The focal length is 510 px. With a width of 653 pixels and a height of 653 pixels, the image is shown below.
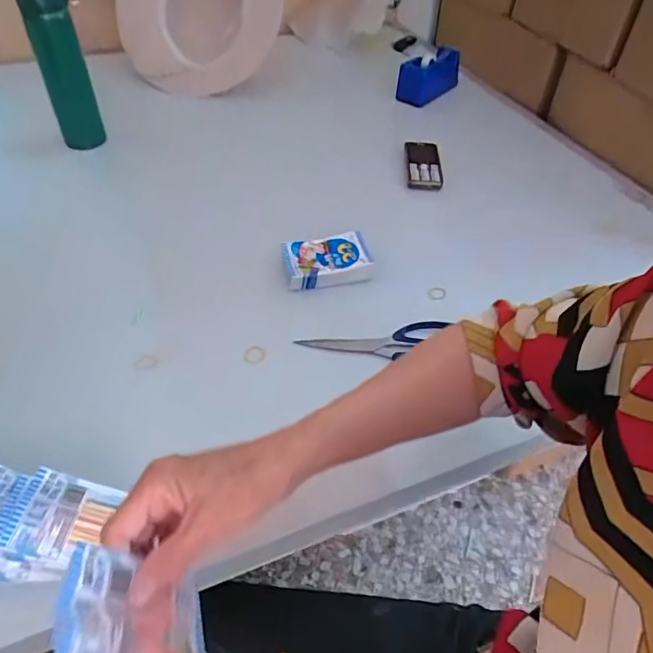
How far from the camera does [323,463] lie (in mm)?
350

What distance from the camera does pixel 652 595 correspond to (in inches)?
8.70

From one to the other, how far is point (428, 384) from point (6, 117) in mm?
1152

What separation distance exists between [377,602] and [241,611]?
0.142 m

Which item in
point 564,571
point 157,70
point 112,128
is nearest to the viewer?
point 564,571

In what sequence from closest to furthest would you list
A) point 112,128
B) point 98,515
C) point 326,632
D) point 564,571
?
1. point 564,571
2. point 98,515
3. point 326,632
4. point 112,128

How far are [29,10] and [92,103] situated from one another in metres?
0.145

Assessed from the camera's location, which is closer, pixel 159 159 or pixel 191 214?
pixel 159 159

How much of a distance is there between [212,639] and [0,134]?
1.130 m

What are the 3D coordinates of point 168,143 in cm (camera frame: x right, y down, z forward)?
(-40.0, -46.3, 129.9)

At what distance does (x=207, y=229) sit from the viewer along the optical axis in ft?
5.057

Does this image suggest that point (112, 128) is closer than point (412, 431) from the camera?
No

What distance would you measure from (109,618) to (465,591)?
956 mm

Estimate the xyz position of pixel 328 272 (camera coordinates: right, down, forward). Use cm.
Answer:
(0.2, -6.7, 63.9)

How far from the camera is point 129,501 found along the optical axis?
304 mm

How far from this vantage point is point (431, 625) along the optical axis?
521 mm

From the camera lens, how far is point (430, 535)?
1.144 metres

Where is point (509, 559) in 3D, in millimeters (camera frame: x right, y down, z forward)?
(392, 499, 1101)

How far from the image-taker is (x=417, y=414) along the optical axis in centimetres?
38.8

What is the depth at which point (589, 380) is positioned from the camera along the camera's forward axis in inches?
11.34

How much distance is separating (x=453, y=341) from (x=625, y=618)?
0.205 meters

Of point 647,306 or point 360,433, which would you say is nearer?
point 647,306

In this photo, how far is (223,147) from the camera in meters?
1.324
